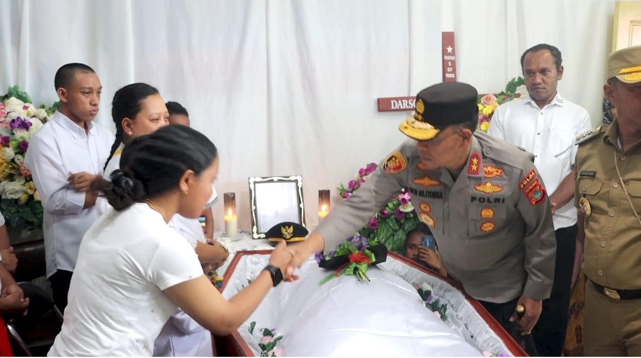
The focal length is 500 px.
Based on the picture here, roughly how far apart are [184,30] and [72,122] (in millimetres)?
1196

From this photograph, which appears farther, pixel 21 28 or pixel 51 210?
pixel 21 28

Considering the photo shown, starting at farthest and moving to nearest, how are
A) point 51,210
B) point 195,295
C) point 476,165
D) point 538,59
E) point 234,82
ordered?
point 234,82
point 538,59
point 51,210
point 476,165
point 195,295

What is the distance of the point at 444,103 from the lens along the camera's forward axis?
1670 mm

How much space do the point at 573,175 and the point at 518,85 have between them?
927 mm

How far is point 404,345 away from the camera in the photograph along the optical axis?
156 centimetres

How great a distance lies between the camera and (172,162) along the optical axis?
3.97 ft

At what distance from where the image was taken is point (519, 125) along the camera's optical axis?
118 inches

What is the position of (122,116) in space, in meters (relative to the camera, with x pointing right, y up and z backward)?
(-0.79, 0.25, -1.98)

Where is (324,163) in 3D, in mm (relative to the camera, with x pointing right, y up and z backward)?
(28, 109, -3553)

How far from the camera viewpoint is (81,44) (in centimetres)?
323

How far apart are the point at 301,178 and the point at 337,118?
1.63 feet

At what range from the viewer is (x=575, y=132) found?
294cm

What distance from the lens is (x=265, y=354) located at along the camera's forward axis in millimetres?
1761

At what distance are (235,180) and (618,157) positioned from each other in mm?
2402

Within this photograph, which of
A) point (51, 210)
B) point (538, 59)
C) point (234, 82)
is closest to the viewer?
point (51, 210)

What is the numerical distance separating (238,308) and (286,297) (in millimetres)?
1048

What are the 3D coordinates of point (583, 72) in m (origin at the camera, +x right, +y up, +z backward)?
(1.93, 0.78, -3.64)

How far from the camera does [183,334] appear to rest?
172 cm

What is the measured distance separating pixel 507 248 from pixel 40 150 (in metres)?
2.10

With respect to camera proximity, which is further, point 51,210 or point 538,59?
point 538,59

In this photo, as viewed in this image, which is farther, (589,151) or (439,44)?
(439,44)

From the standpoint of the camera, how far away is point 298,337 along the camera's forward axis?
5.61ft
